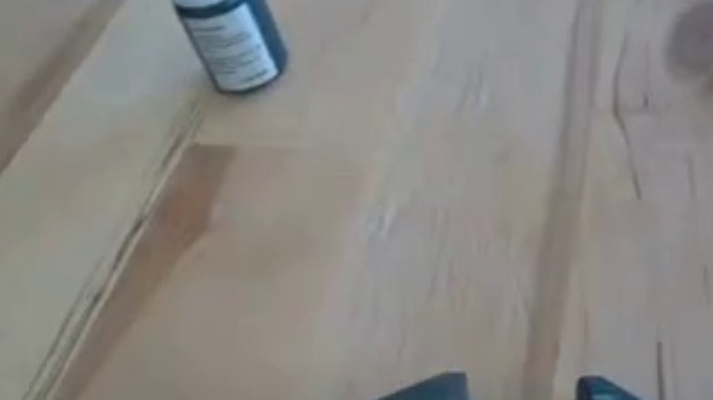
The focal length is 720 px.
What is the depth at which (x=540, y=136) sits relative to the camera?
14.7 cm

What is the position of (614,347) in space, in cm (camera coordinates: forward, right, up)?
(11.2, 4.3, -2.4)

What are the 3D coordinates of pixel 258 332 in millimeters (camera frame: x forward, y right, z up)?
(133, -17, -24)

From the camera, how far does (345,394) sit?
4.74 inches

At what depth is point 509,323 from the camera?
12.1 cm

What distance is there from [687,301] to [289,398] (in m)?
0.070

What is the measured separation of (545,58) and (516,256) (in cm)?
5.5

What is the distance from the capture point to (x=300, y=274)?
140mm

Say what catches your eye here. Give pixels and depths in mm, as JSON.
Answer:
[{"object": "white-capped bottle", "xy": [232, 25], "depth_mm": 167}]

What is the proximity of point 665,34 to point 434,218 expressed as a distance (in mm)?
70

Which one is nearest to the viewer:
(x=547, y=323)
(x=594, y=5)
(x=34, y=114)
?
(x=547, y=323)

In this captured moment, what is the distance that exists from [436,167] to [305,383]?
0.170 ft

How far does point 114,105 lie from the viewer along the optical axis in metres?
0.188

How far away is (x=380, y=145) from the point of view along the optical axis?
157 millimetres

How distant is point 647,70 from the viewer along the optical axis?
0.152m

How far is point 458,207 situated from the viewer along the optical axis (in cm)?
14.0

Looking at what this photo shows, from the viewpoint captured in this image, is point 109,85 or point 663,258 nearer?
point 663,258

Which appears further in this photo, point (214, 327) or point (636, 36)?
point (636, 36)
